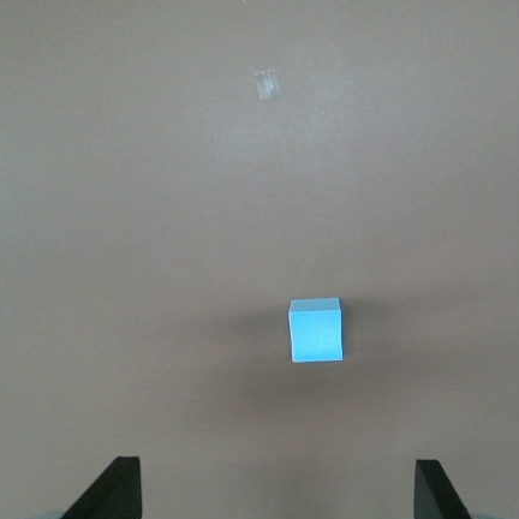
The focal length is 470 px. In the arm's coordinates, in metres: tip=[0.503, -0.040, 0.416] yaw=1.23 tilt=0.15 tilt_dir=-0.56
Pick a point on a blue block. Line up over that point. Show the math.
Blue block: pixel (316, 329)
Spot straight below the gripper: (311, 262)
Error right in the picture: about 0.006 m
Error up in the picture: about -0.067 m
Picture right, in the arm's axes = (cos(yaw), sin(yaw)) = (cos(1.23), sin(1.23)) = (0.334, 0.942)
Picture up, in the arm's axes = (-sin(yaw), cos(yaw)) = (-0.942, 0.334)
Move = error right * picture right + error up * picture up = 0.006 * (0.334, 0.942) + (-0.067) * (-0.942, 0.334) = (0.065, -0.017) m
Target = tip + move = (0.503, -0.040) + (0.065, -0.017) = (0.568, -0.057) m
Length of the move = sqrt(0.065^2 + (-0.017)^2) = 0.067 m
Lined up before the move (within 0.02 m)? 0.067 >= 0.02, so no
